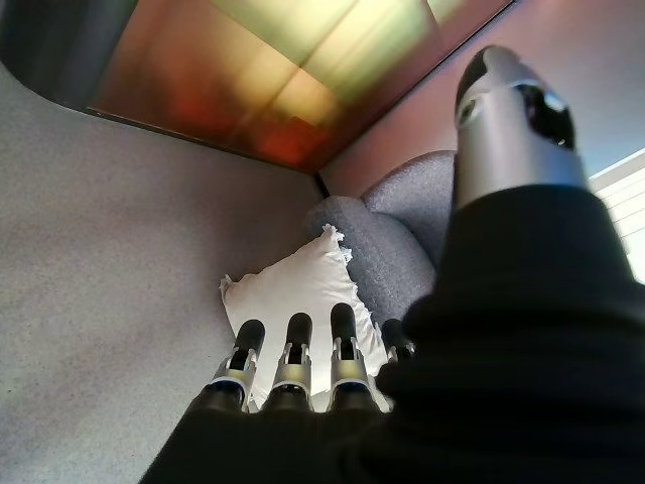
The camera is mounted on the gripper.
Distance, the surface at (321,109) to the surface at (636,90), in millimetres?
1074
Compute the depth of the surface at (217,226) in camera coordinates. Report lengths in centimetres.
97.9
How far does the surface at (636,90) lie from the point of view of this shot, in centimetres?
101.0
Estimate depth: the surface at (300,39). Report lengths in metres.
0.954
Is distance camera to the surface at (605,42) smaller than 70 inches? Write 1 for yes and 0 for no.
1
